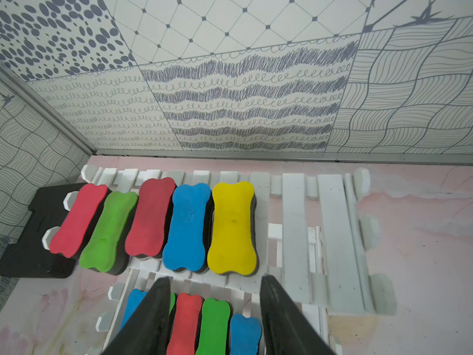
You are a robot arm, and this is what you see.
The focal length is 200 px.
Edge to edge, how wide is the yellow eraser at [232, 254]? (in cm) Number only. 3.2
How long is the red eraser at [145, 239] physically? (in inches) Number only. 2.7
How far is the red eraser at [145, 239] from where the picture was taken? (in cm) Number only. 17.2
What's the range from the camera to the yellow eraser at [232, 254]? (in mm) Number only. 146
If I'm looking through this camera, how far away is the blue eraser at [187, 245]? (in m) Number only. 0.159
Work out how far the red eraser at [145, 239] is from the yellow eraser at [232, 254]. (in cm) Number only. 7.7
